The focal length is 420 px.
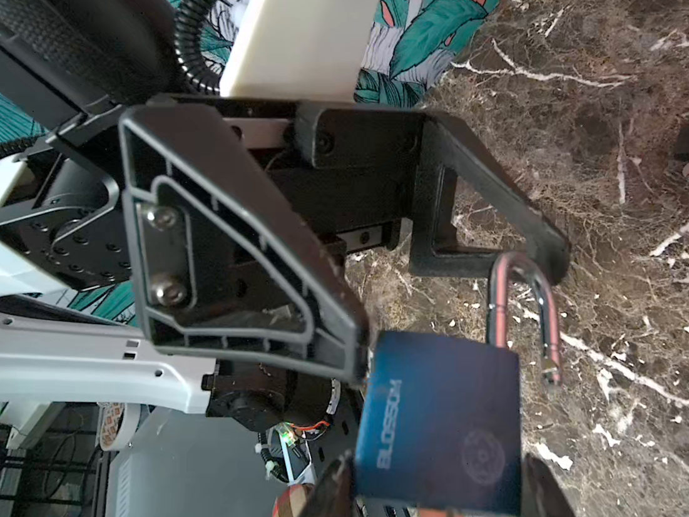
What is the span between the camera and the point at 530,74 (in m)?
0.473

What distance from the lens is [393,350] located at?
0.323 feet

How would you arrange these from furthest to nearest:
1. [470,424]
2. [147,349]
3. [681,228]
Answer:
[147,349] → [681,228] → [470,424]

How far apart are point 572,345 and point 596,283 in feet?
0.179

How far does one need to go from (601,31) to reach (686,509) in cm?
43.6

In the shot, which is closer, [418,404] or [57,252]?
[418,404]

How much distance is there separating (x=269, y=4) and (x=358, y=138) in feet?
0.158

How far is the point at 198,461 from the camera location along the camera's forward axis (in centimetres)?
67.6

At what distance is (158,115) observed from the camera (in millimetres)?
115

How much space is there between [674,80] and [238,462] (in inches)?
25.66

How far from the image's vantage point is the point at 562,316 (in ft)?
1.112

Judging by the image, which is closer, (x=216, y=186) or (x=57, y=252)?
(x=216, y=186)

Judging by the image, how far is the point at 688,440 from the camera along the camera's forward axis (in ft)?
0.800

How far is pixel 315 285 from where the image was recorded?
90 millimetres

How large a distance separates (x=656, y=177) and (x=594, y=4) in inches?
9.76

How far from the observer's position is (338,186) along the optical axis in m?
0.169

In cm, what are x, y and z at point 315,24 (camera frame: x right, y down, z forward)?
(-0.8, -7.4, 14.5)

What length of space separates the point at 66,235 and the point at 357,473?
202mm

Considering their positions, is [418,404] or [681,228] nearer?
[418,404]

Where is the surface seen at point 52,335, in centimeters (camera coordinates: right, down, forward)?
(-22.4, 5.6, 39.3)

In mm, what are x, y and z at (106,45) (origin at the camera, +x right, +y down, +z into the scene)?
(-87, -76, 179)

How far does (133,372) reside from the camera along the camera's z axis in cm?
39.8

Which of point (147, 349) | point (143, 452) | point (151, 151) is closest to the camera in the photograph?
point (151, 151)
